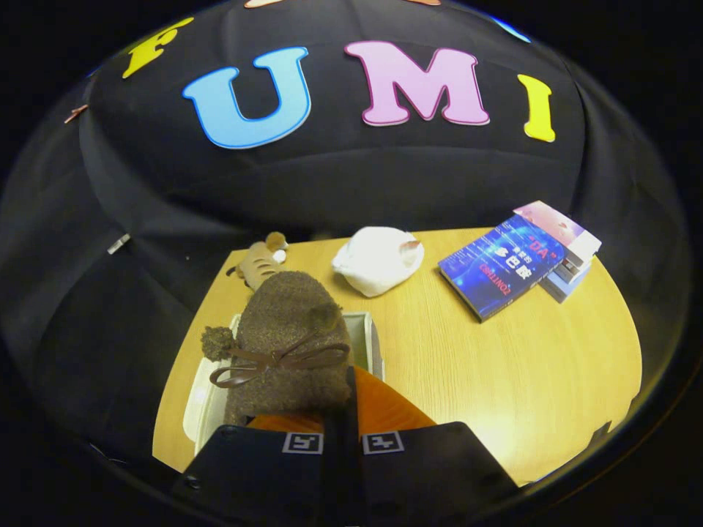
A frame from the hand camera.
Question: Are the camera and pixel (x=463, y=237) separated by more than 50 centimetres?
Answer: yes

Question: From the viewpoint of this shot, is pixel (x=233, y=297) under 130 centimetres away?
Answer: yes

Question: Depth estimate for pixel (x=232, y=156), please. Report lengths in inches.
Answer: 20 inches

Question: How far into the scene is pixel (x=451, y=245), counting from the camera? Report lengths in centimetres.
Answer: 57 centimetres

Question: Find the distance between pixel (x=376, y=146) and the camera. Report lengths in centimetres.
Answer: 52 centimetres

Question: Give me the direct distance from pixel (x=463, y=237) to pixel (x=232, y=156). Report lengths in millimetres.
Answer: 663 millimetres

